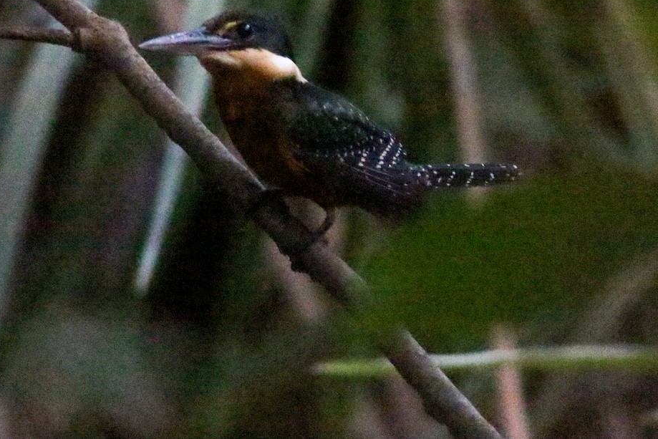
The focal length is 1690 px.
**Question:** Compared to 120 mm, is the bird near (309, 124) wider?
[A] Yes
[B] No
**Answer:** B

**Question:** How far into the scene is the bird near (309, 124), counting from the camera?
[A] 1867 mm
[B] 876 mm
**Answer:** B

